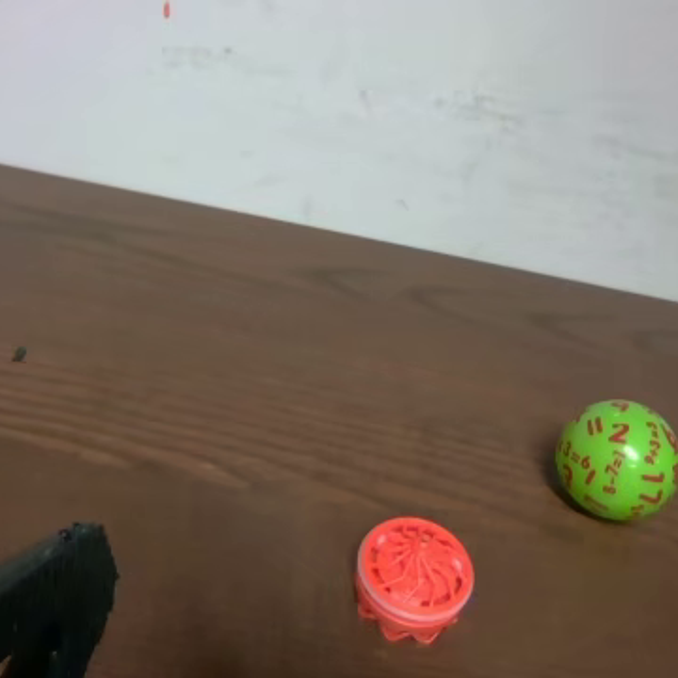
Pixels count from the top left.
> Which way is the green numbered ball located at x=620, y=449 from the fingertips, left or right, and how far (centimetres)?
right: 11.8 centimetres
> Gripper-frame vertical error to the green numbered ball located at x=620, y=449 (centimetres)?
down: 11.8 centimetres
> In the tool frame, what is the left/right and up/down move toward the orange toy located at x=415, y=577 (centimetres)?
right: 1.0 centimetres / down: 13.4 centimetres
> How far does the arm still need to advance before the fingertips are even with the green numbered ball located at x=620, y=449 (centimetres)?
18.9 centimetres
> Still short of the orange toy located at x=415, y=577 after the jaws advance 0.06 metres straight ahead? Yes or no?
yes
